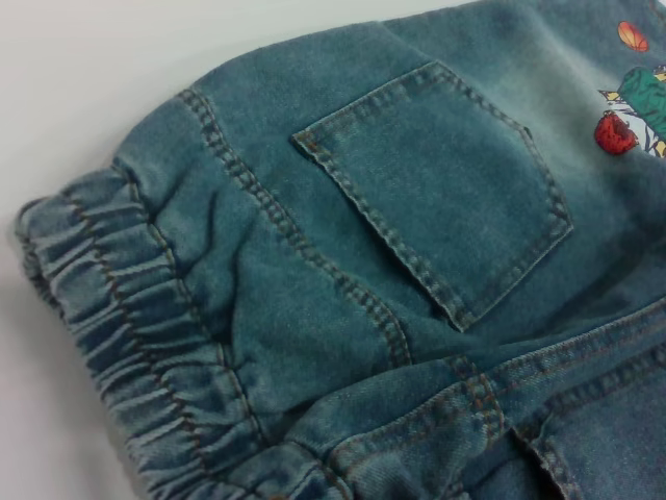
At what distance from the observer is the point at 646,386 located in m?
0.31

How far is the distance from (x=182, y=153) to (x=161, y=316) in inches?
2.90

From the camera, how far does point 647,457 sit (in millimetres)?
301

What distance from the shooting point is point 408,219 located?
1.050 ft

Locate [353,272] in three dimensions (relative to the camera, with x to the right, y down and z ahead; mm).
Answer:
(12, 9, 292)

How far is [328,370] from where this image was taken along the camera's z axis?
25.4cm

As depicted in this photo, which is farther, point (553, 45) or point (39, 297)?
point (553, 45)

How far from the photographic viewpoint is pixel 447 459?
0.804 feet

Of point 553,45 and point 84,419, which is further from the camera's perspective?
point 553,45

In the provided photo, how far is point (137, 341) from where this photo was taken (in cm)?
24.0

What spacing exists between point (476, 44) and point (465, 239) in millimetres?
145

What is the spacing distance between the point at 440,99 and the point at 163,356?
8.61 inches

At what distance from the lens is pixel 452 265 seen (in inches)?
12.45

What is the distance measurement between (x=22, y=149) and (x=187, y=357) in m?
0.11

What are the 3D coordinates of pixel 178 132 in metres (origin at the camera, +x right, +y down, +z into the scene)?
(-0.065, -0.053, 0.279)

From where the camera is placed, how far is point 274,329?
0.25 m
